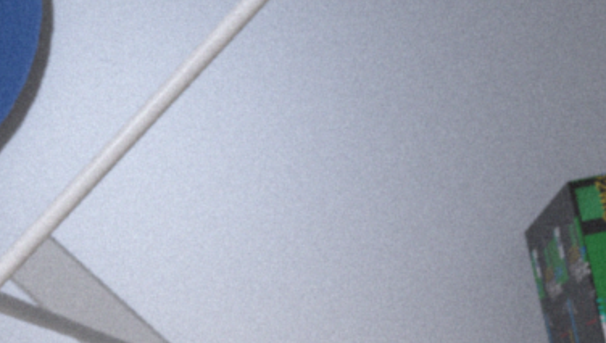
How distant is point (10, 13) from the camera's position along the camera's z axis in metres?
0.936

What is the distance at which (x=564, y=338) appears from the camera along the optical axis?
33.51 inches

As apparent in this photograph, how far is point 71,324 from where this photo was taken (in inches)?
27.04

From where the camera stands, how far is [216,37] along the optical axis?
54.2 centimetres

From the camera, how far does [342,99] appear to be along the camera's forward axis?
940 mm

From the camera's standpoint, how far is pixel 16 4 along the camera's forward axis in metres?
0.935

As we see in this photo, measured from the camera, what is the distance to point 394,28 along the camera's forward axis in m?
0.945

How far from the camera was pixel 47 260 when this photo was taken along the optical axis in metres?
0.920
